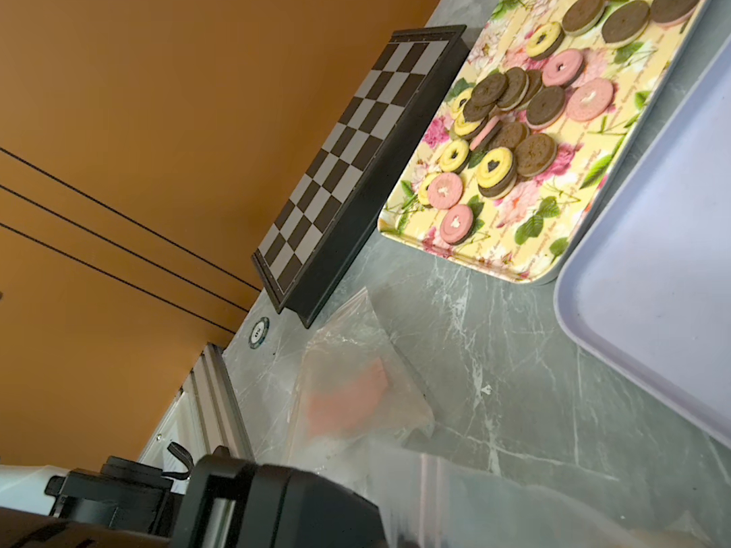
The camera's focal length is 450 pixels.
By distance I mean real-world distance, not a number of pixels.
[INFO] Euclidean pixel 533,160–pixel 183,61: 452 millimeters.
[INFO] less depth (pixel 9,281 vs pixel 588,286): Pixel 588,286.
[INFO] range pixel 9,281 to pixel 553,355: 621 millimeters.
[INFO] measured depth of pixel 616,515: 192 millimeters.
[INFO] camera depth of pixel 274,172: 656 millimeters.
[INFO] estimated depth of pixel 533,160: 319 millimeters.
